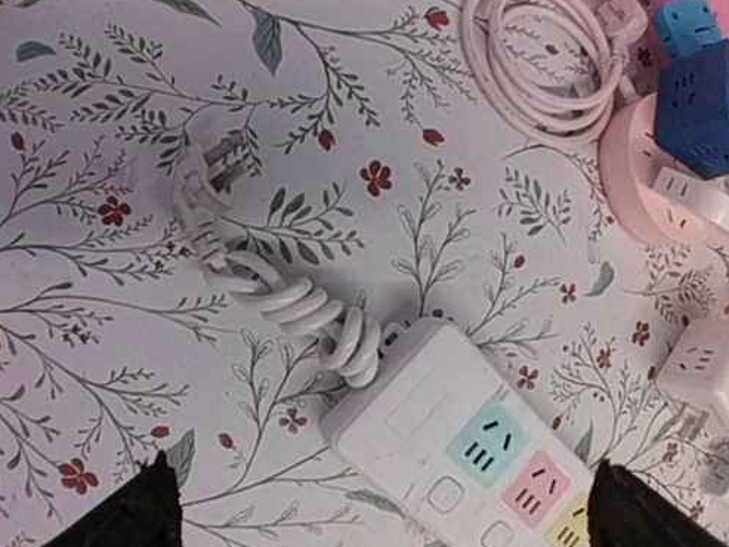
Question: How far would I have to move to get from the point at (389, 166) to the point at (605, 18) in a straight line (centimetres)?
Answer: 18

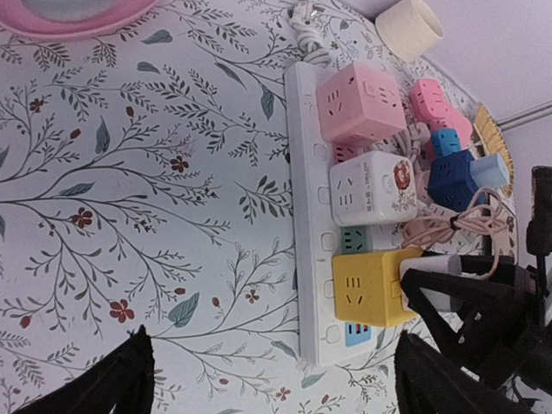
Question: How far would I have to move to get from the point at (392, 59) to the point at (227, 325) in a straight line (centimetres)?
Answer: 46

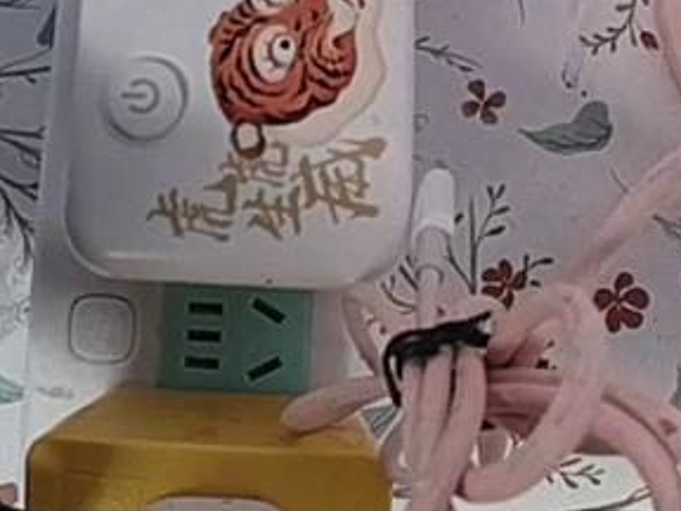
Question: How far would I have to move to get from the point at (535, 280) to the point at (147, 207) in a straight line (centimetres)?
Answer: 13

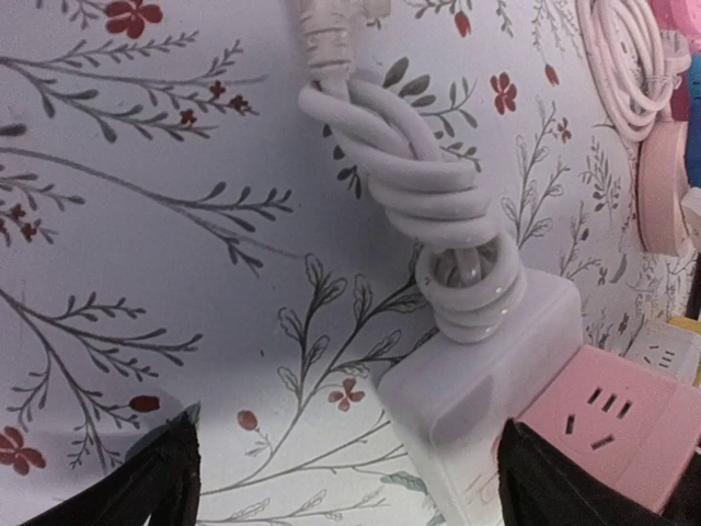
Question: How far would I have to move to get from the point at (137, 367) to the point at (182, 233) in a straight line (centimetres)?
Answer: 4

